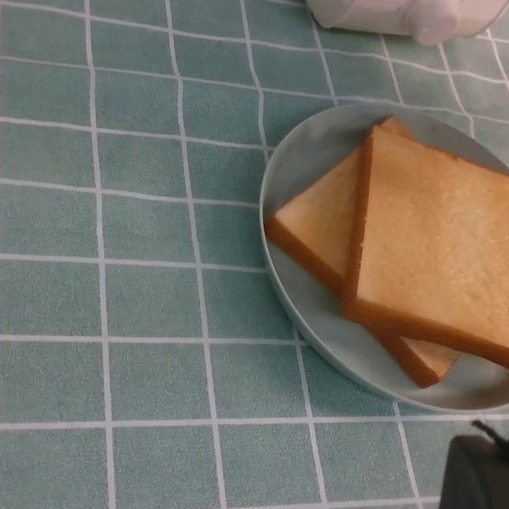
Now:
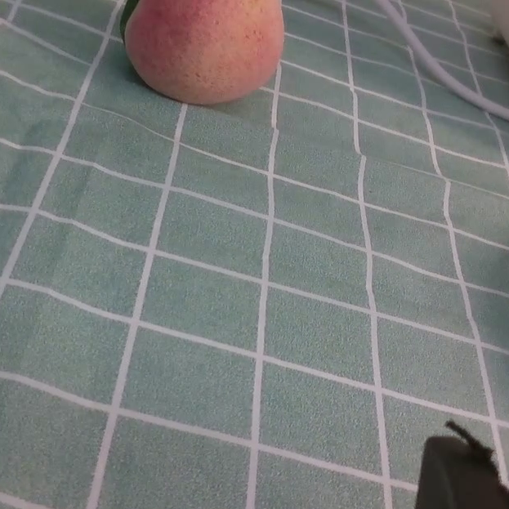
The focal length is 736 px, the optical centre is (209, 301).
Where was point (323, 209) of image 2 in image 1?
[54, 149]
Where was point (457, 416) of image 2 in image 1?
[173, 341]
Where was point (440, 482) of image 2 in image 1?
on the gripper
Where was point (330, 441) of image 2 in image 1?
[59, 399]
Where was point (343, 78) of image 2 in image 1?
out of view
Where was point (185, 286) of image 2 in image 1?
out of view
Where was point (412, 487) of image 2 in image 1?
on the gripper
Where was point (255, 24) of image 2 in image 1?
out of view
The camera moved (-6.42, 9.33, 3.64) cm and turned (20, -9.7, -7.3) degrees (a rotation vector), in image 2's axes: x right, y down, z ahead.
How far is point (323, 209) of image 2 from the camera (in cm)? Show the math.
In image 1: (54, 149)
Lens distortion: small
Without the rotation = (54, 149) rotated by (-20, 9.7, 7.3) degrees = (186, 399)
Disparity in y = 399 - 209 = 190 px
Pixels from centre = 399 - 301 = 98 px
Depth = (focal length * move down - pixels from centre * move ahead) / disparity = (736 * 9.33 - 98 * 3.64) / 190 = (6866.88 - 356.72) / 190 = 6510.16 / 190 = 34.3 cm
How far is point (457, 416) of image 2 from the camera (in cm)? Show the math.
In image 1: (173, 341)
Lens distortion: small
Without the rotation = (173, 341) rotated by (-20, 9.7, 7.3) degrees = (278, 619)
Disparity in y = 619 - 416 = 203 px
Pixels from centre = 619 - 301 = 318 px
Depth = (focal length * move down - pixels from centre * move ahead) / disparity = (736 * 9.33 - 318 * 3.64) / 203 = (6866.88 - 1157.52) / 203 = 5709.36 / 203 = 28.1 cm
